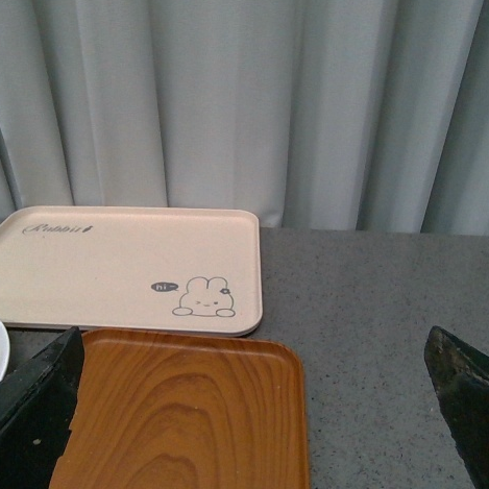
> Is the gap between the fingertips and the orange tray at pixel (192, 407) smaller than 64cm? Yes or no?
yes
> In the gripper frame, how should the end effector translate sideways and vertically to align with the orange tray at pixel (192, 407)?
2.5cm to the left, 22.4cm down
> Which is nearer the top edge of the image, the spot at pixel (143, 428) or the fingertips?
the fingertips
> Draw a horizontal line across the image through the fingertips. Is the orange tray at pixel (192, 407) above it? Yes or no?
no
